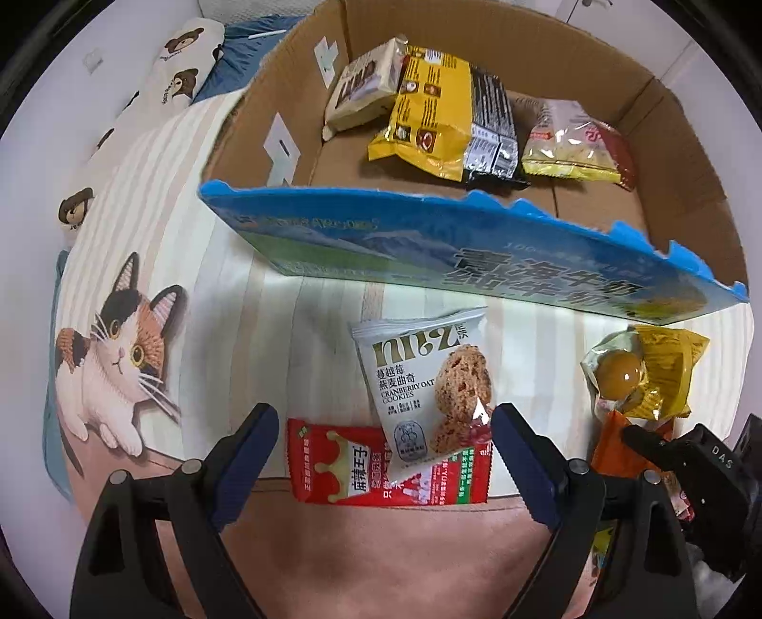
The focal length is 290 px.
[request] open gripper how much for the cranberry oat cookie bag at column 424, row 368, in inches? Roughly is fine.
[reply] Something like 3 in.
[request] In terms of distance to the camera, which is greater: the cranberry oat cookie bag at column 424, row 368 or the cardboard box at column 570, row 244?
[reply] The cranberry oat cookie bag is further away.
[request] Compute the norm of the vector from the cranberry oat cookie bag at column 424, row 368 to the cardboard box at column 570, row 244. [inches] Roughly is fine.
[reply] Around 5 in, point to point.
